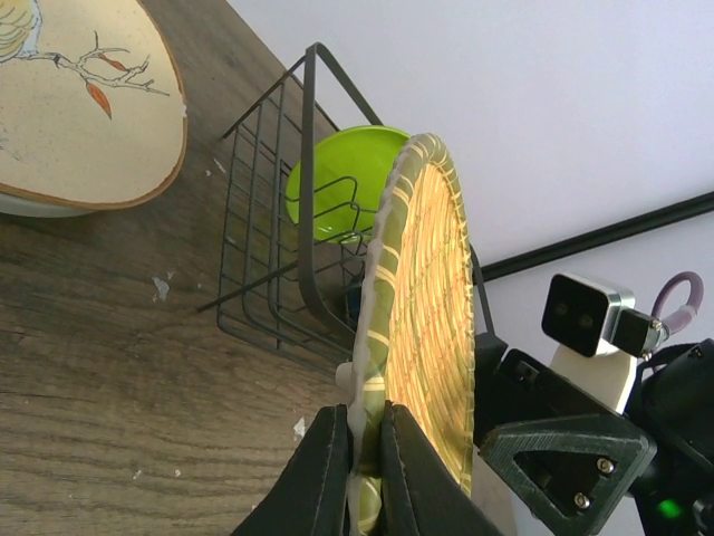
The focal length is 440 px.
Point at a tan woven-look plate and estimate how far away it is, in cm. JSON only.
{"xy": [413, 360], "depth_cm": 15.9}
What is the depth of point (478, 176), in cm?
77.7
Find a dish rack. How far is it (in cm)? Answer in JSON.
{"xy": [288, 285], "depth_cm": 41.8}
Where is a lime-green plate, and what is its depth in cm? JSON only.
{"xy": [360, 153], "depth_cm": 40.7}
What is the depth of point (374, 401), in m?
0.083
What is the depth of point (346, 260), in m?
0.521
